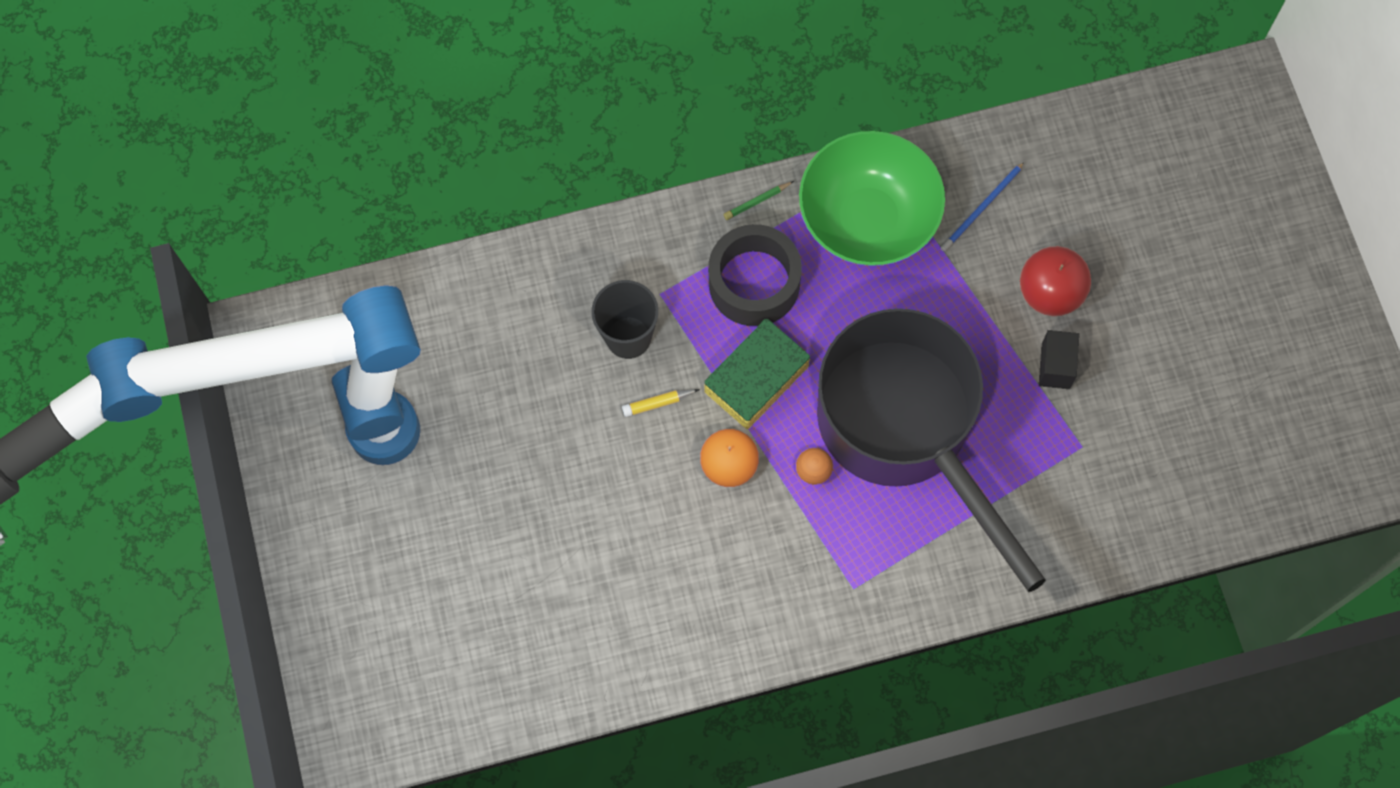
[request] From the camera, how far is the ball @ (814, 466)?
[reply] 2.1 metres.
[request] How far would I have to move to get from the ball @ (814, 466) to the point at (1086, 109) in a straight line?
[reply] 0.5 metres.
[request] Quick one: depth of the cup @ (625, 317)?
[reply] 2.2 metres.
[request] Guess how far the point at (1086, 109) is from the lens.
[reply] 2.2 metres.
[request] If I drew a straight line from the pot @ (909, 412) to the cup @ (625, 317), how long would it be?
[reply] 0.3 metres.
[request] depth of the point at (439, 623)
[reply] 2.1 metres.
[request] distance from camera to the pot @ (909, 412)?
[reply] 2.1 metres.
